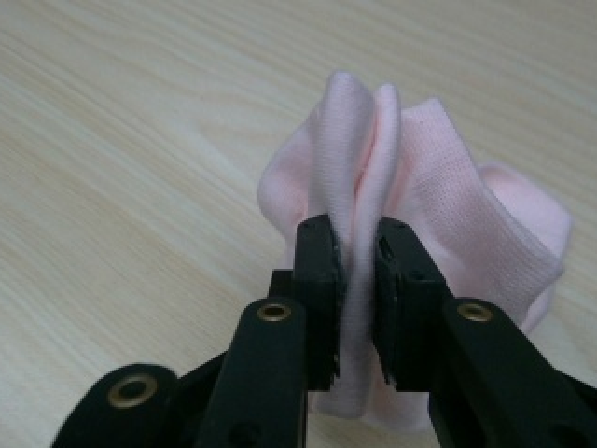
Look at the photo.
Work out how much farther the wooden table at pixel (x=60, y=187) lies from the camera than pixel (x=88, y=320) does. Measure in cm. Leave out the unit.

2.5

